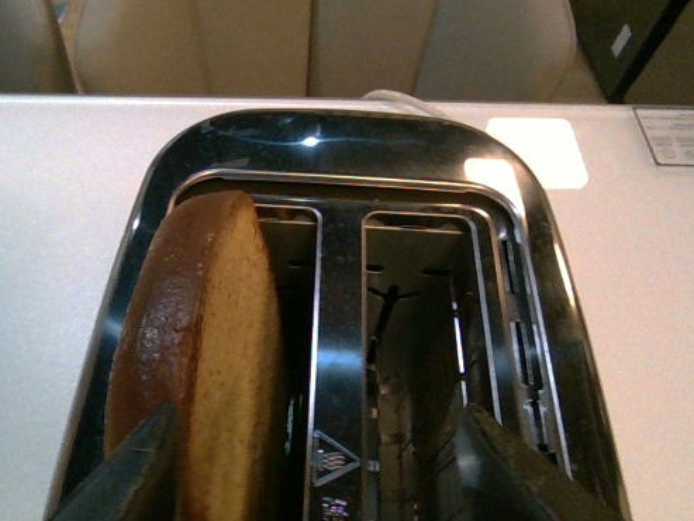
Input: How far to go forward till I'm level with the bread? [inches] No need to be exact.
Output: 1 inch.
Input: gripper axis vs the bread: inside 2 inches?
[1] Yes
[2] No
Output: 1
